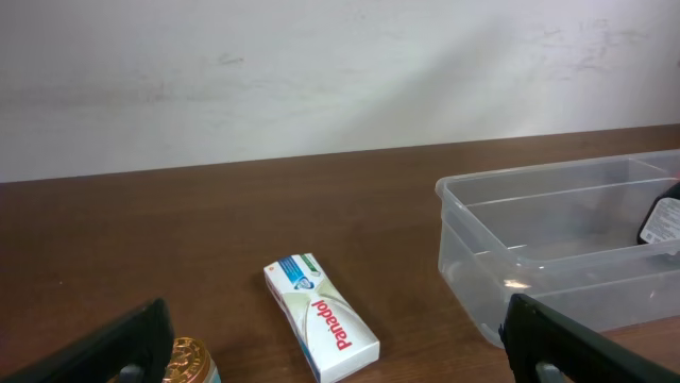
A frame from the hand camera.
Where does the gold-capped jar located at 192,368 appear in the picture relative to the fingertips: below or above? below
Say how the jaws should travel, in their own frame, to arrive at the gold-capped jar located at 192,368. 9.0 centimeters left, 11.7 centimeters down, 7.0 centimeters forward
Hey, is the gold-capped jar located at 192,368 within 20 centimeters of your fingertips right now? yes
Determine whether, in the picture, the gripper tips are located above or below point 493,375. above
